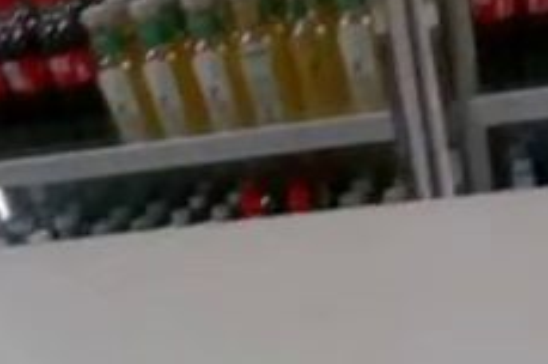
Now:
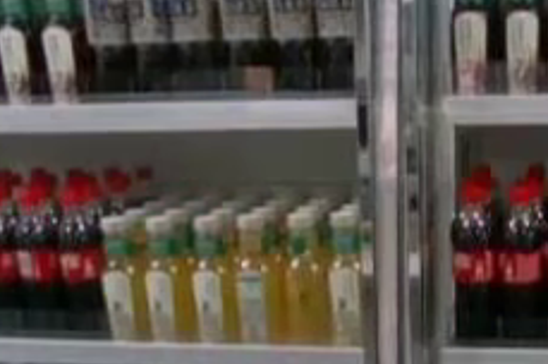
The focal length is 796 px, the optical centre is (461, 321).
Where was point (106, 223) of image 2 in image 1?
[87, 16]
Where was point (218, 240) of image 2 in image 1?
[211, 15]
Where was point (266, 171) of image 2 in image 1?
out of view
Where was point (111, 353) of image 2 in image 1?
[127, 158]
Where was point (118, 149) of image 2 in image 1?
out of view
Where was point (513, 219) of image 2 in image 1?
out of view
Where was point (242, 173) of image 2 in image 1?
out of view
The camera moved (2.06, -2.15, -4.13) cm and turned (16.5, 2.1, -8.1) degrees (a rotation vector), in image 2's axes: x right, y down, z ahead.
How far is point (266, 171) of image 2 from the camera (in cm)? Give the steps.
Same point in image 1: out of view, so can't triangulate
Depth ≈ 146.0 cm
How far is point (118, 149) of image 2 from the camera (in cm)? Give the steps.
Same point in image 1: out of view, so can't triangulate
Depth ≈ 148.3 cm
